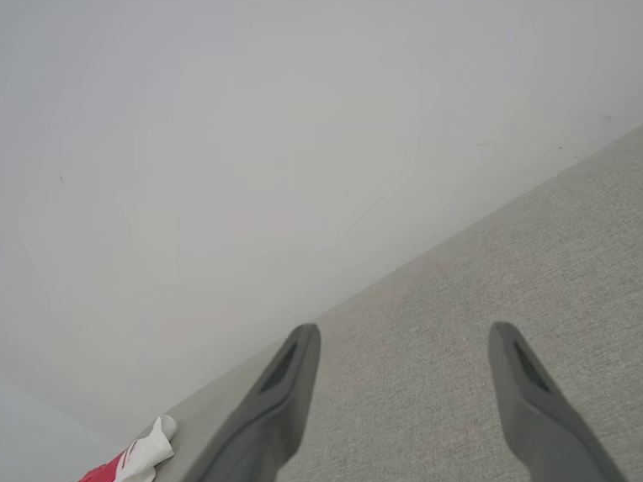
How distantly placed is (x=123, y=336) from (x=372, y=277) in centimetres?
46.4

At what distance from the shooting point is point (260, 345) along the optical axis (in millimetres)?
762

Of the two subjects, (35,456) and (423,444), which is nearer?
(423,444)

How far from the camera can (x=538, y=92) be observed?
50.5 cm

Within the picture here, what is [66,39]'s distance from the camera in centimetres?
57.2

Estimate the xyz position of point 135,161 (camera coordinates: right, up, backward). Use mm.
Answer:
(-254, 109, -631)

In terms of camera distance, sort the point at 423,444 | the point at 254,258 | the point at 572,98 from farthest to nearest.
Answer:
the point at 254,258, the point at 572,98, the point at 423,444

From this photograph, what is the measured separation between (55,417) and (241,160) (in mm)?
722

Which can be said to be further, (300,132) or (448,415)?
(300,132)

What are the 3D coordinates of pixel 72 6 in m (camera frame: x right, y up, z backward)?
(-0.293, 0.279, -0.553)

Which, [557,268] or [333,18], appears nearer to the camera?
[557,268]

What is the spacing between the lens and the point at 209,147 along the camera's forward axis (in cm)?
60.5

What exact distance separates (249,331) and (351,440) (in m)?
0.486

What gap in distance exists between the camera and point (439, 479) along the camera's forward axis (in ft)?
0.708

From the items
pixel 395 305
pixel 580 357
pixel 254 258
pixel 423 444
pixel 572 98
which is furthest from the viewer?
pixel 254 258

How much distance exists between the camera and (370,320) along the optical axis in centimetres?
40.3

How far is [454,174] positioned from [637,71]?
0.859 feet

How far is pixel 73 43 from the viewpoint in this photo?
573mm

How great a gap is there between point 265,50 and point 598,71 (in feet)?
1.365

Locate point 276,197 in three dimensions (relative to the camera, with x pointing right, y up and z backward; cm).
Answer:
(-6.3, 6.2, -62.5)

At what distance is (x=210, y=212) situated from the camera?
25.66 inches

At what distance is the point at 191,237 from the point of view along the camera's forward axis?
2.220ft

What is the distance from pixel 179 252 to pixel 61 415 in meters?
0.517
